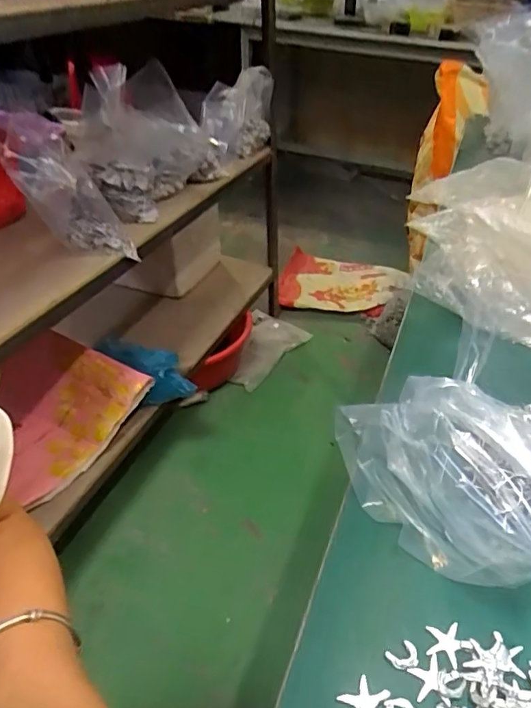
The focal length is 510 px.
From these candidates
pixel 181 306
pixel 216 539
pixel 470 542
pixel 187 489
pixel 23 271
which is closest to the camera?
pixel 470 542

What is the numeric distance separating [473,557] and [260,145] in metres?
1.261

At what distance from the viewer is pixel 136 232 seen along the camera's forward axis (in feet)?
3.570

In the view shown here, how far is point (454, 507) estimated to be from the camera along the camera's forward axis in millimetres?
354

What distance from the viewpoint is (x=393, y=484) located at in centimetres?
38.0

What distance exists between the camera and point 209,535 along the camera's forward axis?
1150mm

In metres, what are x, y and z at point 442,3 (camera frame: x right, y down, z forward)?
(0.594, -1.150, 1.782)

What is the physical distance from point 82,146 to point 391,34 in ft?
3.531

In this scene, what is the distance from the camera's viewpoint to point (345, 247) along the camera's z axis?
84.57 inches

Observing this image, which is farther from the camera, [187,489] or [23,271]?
[187,489]

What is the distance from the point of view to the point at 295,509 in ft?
3.945

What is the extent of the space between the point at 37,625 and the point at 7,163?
78.5cm

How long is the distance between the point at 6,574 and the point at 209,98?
136.3 cm

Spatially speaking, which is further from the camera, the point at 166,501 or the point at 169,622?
the point at 166,501

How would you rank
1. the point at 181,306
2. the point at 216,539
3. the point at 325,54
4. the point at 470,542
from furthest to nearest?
1. the point at 325,54
2. the point at 181,306
3. the point at 216,539
4. the point at 470,542

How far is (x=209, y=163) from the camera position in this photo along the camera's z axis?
49.47 inches

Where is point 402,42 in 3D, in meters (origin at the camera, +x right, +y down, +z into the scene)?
(0.472, -1.041, 1.818)

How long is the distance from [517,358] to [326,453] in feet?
2.807

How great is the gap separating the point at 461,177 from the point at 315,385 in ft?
2.543

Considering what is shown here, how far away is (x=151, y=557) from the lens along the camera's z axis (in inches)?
44.45

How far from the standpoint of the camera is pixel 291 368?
1.613 metres

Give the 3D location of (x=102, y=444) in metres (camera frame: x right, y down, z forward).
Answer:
(-0.339, 0.196, 1.092)

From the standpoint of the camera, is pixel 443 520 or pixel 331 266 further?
pixel 331 266
